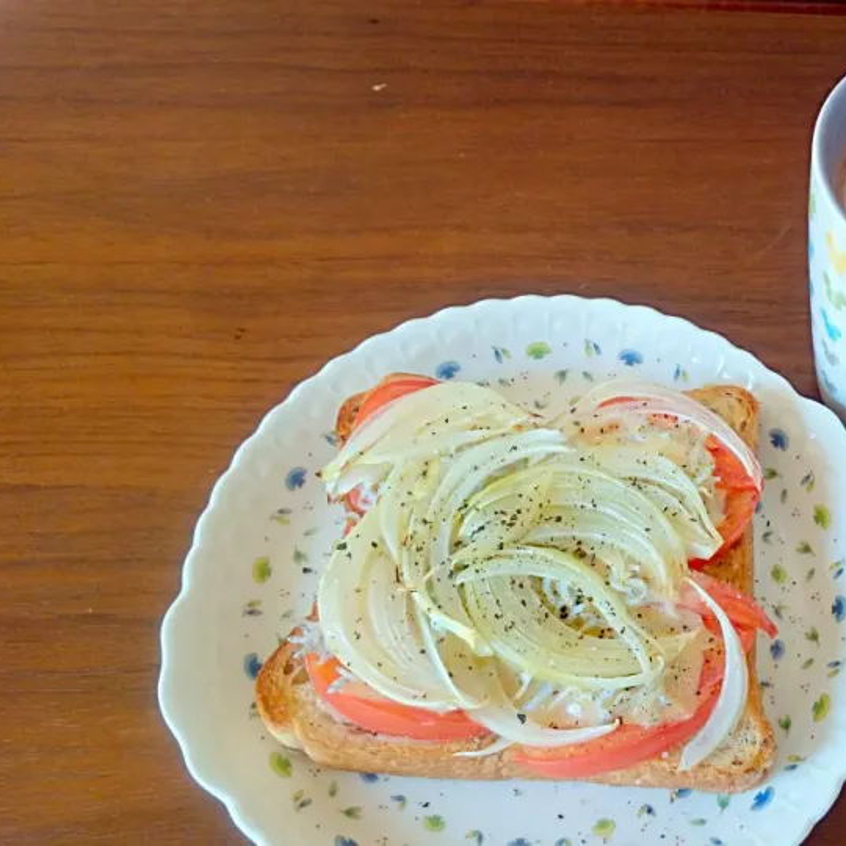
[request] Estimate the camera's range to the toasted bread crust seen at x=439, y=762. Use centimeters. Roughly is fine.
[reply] 41 cm, roughly.
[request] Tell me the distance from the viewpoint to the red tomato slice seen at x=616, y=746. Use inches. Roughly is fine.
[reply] It's about 16 in away.
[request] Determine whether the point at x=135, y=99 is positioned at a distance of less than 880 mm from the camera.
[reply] Yes.
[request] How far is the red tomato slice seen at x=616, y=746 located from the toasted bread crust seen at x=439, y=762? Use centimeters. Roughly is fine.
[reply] ~4 cm
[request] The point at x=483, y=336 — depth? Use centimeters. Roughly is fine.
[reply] About 47 cm.
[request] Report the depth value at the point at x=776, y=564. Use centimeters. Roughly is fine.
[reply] 45 cm from the camera.
